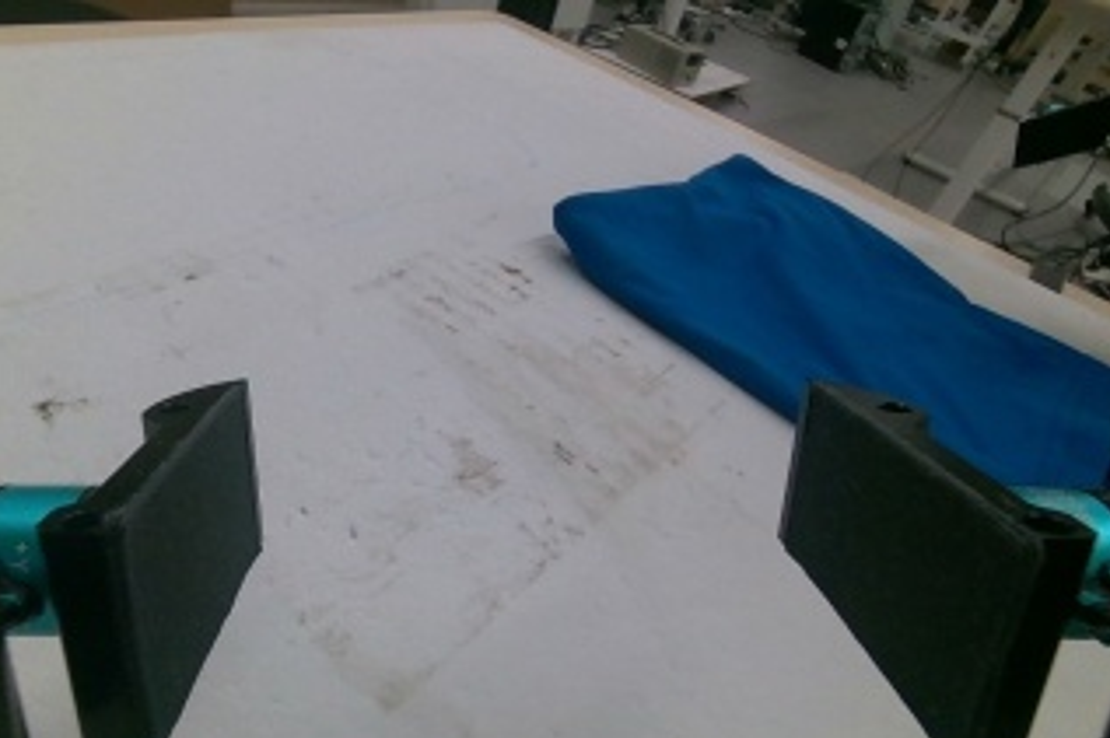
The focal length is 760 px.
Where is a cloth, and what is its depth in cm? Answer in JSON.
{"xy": [835, 316], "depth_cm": 32.0}
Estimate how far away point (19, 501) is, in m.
0.080
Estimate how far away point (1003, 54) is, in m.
4.409
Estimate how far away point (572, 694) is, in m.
0.168
